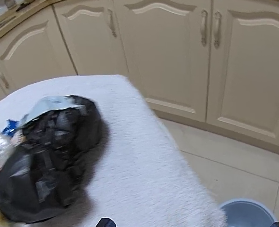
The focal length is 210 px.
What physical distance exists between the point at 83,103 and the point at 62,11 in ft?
3.32

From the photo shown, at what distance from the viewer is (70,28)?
1.06 metres

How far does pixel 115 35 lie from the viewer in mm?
946

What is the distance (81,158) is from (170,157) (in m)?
0.09

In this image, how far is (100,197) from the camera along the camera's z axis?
196 mm

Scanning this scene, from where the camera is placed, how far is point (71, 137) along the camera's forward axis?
200mm

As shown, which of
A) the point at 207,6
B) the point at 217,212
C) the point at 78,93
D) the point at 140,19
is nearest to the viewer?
the point at 217,212

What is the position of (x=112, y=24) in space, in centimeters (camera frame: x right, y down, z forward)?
(-14.1, -40.7, 90.5)

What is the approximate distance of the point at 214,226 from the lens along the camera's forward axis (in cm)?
15.4

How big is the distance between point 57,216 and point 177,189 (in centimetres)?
13.0

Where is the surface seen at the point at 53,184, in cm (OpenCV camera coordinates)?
(-8.0, 5.7, 17.2)

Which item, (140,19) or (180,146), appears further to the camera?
(180,146)

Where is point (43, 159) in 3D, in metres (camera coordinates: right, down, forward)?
(-0.088, 0.035, 0.174)

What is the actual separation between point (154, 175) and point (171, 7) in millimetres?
687

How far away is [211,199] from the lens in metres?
0.17

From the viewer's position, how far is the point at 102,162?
0.736ft

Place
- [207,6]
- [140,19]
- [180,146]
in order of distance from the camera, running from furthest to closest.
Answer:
[180,146] → [140,19] → [207,6]

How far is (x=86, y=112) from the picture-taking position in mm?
215

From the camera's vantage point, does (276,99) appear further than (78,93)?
Yes

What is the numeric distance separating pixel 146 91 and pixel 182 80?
239 mm

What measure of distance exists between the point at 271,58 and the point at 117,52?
0.68 meters

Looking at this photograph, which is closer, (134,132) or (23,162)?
(23,162)

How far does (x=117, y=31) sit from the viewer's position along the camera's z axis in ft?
3.02
